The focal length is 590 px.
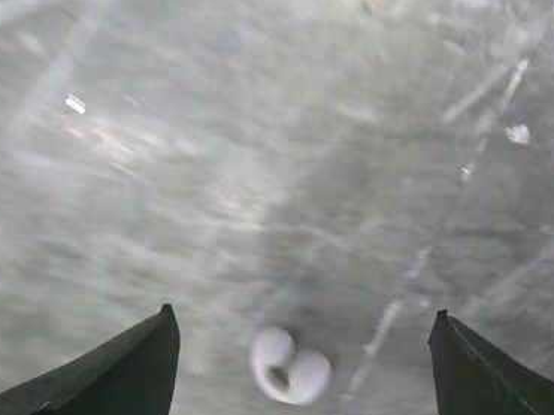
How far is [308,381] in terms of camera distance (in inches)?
7.98

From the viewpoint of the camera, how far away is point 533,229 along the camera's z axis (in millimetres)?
179

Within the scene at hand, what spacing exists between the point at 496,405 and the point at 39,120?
17.5 centimetres

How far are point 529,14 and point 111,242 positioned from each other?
153 millimetres

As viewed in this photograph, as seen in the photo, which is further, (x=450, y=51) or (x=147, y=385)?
(x=450, y=51)

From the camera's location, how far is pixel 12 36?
20.3 cm

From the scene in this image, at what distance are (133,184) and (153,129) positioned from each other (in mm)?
20

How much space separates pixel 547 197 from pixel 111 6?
14.9 cm

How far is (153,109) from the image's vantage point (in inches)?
7.78

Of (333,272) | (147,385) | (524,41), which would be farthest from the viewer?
(333,272)

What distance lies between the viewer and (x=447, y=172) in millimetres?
182

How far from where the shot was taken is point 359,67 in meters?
0.181

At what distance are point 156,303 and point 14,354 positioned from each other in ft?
0.210

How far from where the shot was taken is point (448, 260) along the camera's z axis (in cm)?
18.7

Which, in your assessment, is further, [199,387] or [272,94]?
[199,387]

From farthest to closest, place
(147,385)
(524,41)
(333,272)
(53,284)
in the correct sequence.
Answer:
1. (53,284)
2. (333,272)
3. (524,41)
4. (147,385)

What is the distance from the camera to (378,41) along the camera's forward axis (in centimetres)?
17.9

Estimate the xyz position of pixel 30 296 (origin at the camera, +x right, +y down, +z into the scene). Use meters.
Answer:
(-0.091, 0.033, 0.222)

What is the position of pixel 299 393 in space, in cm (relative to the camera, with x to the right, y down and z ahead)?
(0.8, 6.6, 20.4)

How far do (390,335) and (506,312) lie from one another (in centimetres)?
3.9

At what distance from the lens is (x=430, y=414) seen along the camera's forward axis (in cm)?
19.8

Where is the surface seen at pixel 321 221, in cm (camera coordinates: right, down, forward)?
(1.5, 0.5, 19.3)

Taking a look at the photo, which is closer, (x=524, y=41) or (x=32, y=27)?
(x=524, y=41)
